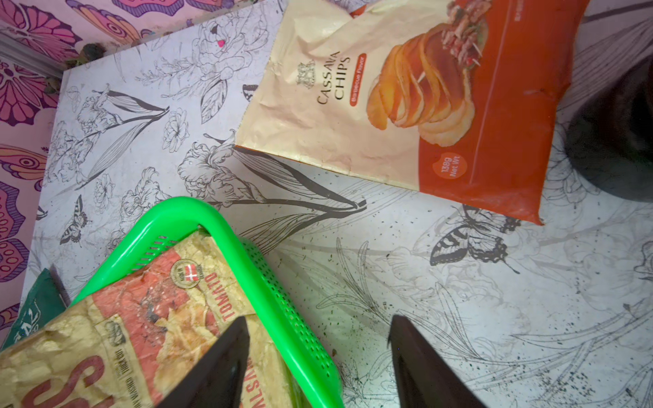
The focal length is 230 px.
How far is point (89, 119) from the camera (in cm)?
43.7
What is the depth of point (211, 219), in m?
0.182
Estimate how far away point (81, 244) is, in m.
0.393
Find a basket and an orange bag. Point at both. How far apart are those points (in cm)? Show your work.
Basket: at (173, 218), depth ~ 20.4 cm
Orange bag: at (411, 94), depth ~ 22.1 cm
Gap in the image plane ~ 24.5 cm
Depth gap = 22.1 - 20.4 = 1.7 cm
Distance = sqrt(gap in the image plane**2 + depth gap**2) = sqrt(24.5**2 + 1.7**2) = 24.6 cm
